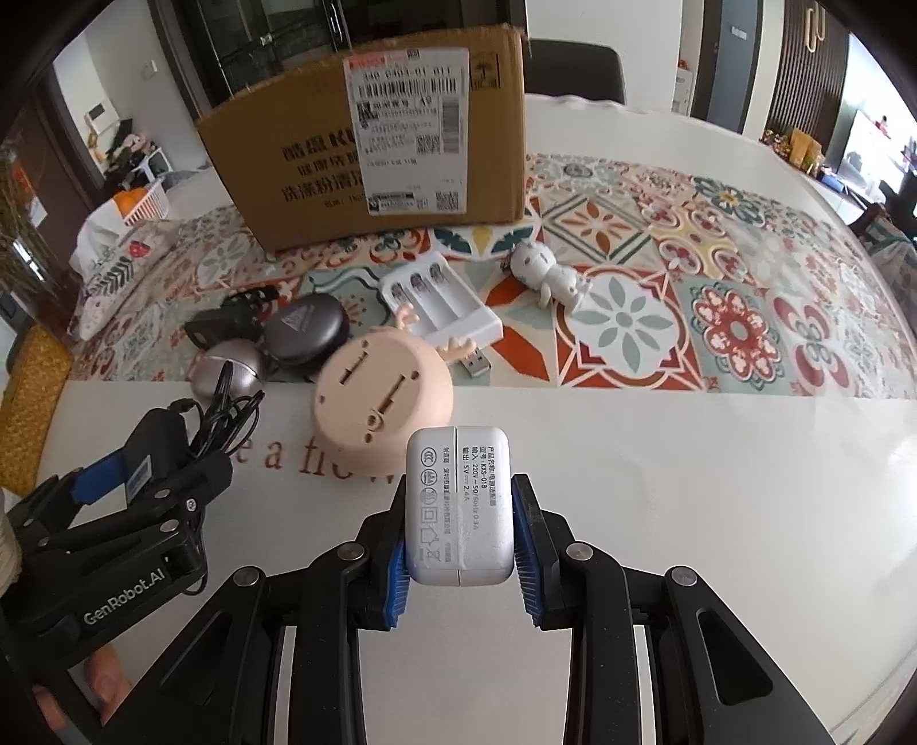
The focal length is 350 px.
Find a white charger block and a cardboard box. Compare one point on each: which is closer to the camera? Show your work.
White charger block: pixel (459, 492), depth ≈ 8.8 cm
Cardboard box: pixel (294, 148), depth ≈ 18.7 cm
Comparison: 8.8 < 18.7
Answer: white charger block
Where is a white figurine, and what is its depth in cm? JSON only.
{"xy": [533, 265], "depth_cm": 19.5}
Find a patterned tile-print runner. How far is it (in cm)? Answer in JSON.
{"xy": [721, 288], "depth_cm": 20.7}
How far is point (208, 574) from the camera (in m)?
0.151
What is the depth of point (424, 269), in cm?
21.8
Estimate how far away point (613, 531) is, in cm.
14.7
